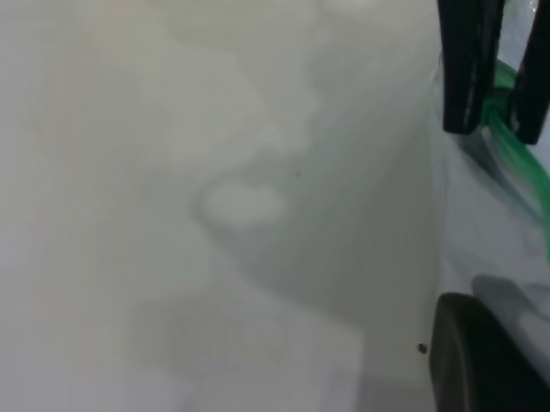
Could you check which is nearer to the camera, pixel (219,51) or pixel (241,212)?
pixel (241,212)
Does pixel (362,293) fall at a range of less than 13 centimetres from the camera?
no
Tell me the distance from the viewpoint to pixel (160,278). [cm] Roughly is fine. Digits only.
28
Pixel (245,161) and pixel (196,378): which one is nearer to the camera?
pixel (196,378)
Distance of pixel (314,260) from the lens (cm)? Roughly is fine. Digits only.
28
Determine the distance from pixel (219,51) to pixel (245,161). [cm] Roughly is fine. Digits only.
10
